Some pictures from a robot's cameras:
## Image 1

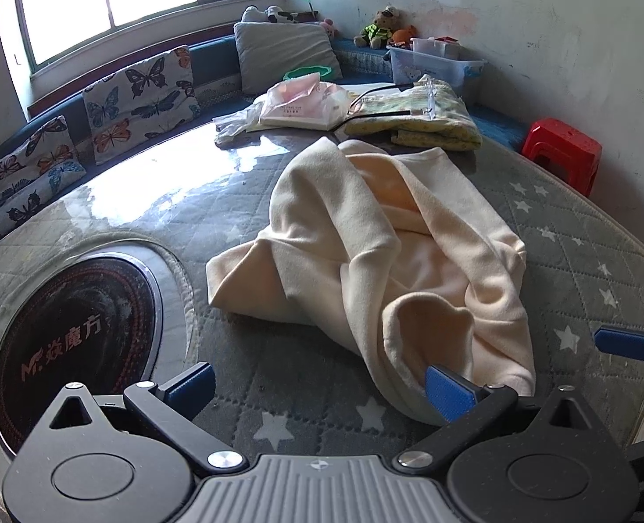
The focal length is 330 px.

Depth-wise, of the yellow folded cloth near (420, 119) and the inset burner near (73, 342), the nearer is the inset burner.
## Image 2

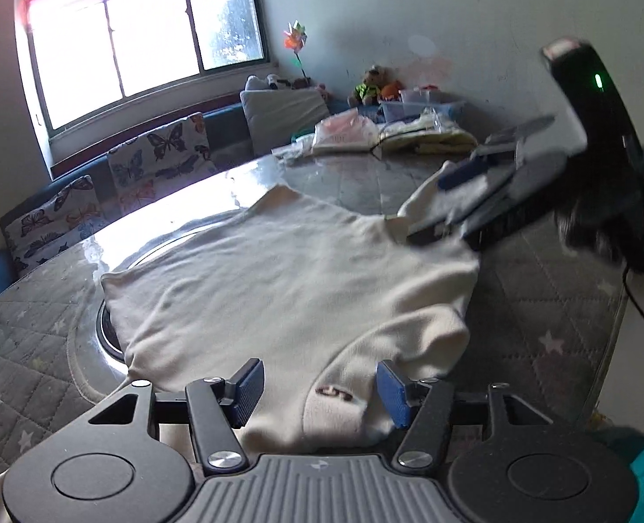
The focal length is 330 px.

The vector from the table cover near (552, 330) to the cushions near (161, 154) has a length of 1880 millimetres.
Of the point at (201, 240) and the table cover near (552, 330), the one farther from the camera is the point at (201, 240).
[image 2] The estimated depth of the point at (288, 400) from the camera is 178 millimetres.
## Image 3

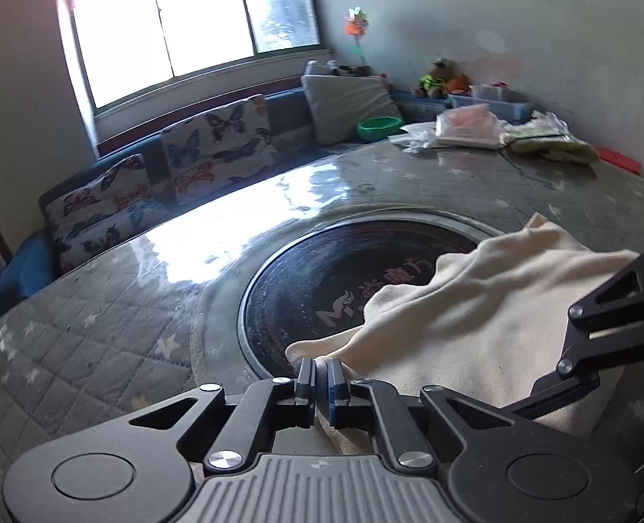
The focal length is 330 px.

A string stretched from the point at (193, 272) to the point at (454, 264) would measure 259 millimetres.
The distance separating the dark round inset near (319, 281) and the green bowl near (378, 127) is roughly 1713 millimetres.
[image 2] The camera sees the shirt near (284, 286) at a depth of 285 millimetres.
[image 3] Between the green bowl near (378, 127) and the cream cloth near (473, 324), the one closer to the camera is the cream cloth.
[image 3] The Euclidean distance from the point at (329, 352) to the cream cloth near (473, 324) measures 96 millimetres.
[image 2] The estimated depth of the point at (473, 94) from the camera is 1506 millimetres.
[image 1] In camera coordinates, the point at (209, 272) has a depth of 245 millimetres.
